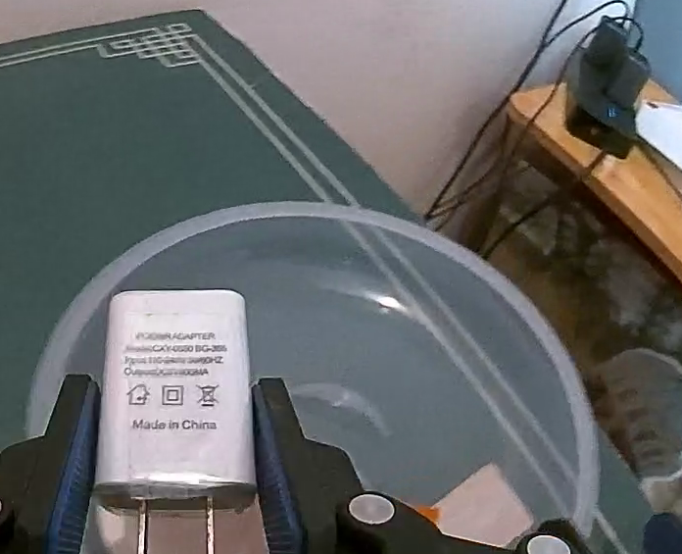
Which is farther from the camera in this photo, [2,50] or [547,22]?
[547,22]

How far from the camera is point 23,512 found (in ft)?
0.229

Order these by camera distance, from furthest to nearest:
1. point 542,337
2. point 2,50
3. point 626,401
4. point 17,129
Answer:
point 626,401, point 2,50, point 17,129, point 542,337

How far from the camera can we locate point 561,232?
766mm

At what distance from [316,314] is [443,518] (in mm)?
121

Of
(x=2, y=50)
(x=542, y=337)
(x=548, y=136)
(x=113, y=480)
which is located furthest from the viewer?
(x=548, y=136)

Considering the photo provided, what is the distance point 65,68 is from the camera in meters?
0.405

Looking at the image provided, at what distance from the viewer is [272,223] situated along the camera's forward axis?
28.8 cm

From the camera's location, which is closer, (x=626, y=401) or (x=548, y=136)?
(x=548, y=136)

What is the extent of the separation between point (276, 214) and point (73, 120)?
0.586 feet

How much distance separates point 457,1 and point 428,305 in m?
0.508

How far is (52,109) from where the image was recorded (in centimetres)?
36.7

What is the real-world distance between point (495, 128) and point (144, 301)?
782 mm

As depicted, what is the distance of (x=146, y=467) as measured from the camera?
9.8 centimetres

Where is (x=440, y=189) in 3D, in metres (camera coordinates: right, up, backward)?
(0.153, 0.127, -0.901)

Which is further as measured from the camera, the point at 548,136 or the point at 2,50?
the point at 548,136

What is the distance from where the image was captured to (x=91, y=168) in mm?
334

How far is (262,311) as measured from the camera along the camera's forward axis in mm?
284

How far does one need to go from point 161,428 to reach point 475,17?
72.8 cm

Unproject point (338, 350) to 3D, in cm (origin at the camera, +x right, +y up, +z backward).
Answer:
(-0.1, -3.4, -28.1)

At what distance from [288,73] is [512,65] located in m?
0.365

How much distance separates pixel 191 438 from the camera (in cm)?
10.3

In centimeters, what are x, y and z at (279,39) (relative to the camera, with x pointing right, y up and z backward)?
(-5.5, 24.2, -58.5)
